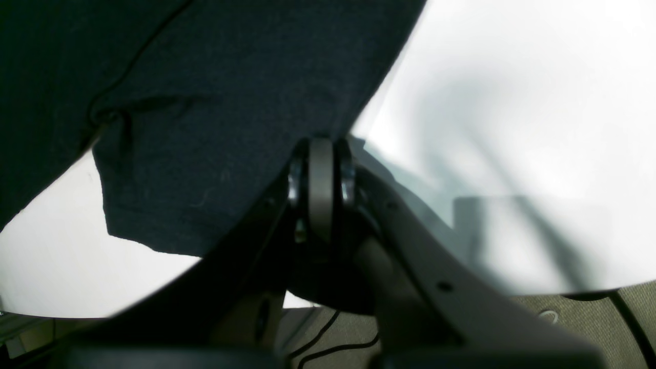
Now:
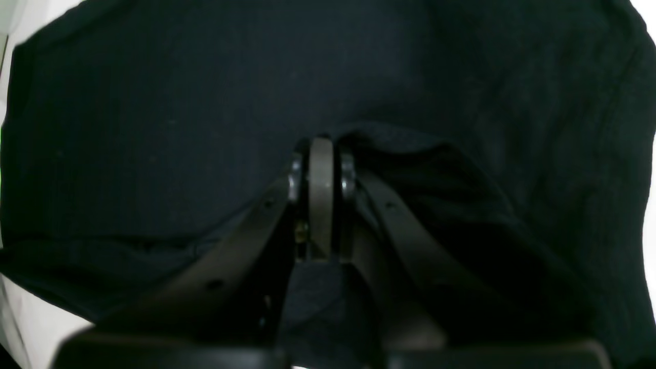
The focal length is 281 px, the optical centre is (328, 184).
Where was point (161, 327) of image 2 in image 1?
on the gripper
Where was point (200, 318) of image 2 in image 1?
on the gripper
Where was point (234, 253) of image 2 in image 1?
on the gripper
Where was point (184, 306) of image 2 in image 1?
on the gripper
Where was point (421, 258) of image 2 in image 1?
on the gripper
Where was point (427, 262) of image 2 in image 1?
on the gripper
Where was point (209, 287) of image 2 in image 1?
on the gripper
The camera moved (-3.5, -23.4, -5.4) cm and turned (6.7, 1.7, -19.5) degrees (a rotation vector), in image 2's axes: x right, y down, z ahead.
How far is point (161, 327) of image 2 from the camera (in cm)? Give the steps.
Match in image 1: it moves with the camera, so can't triangulate
Depth ~ 4.7 cm
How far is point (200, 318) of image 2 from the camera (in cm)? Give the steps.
Match in image 1: it moves with the camera, so can't triangulate
Depth ~ 4.9 cm
